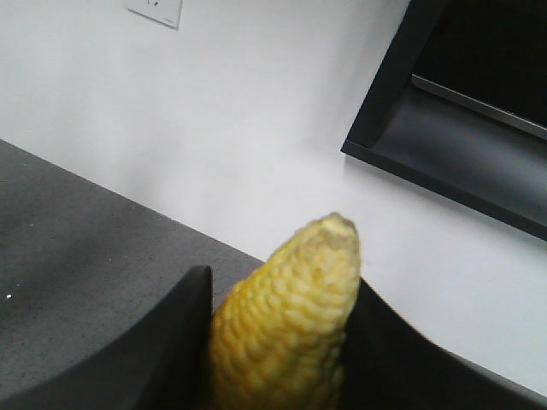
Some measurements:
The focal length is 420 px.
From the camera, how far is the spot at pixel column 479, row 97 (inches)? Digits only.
19.7
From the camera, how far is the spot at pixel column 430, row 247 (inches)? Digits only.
27.3
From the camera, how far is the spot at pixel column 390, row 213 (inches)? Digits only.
27.0
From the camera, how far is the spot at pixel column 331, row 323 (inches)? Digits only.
3.5
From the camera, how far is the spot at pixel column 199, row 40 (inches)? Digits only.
25.2
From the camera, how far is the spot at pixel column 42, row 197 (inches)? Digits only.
30.8
